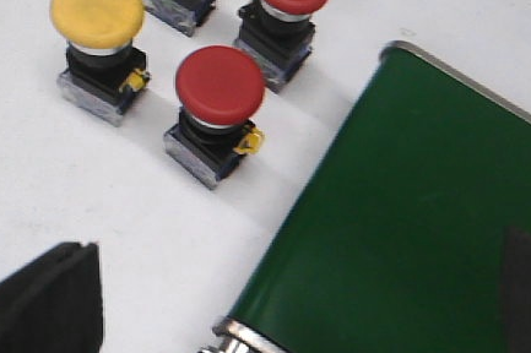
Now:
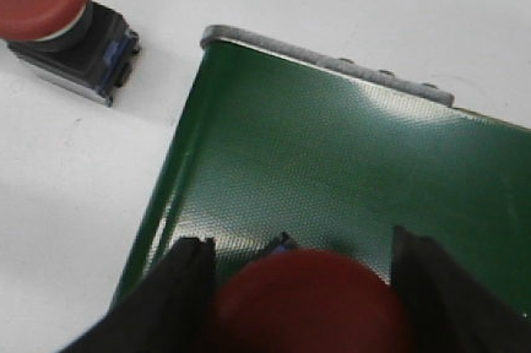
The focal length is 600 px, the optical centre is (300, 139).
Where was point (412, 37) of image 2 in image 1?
hidden
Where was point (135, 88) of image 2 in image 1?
[295, 87]
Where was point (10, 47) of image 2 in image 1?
[242, 27]
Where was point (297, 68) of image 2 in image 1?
[446, 75]
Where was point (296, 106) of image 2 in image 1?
[442, 96]
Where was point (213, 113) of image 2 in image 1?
[391, 86]
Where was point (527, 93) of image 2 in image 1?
out of view
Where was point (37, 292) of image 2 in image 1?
[200, 198]
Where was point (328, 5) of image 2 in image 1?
hidden
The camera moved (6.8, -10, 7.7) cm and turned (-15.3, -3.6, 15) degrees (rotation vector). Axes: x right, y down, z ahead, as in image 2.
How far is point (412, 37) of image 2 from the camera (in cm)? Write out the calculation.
Match in image 1: hidden, so can't triangulate
Estimated depth ≈ 26.7 cm
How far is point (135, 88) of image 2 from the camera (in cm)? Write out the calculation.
Match in image 1: (295, 87)
Lens distortion: small
Corrected for the turn = (295, 87) rotated by (15.3, 3.6, -15) degrees = (297, -82)
Parallax in y = -82 - 88 = -170 px
Pixels from centre = -82 - 139 = -221 px
Depth = (focal length · move down - pixels from centre · move ahead) / parallax = (600 · (-10) - (-221) · 7.7) / (-170) = (-6000 - (-1701.7)) / (-170) = -4298.3 / (-170) = 25.3 cm
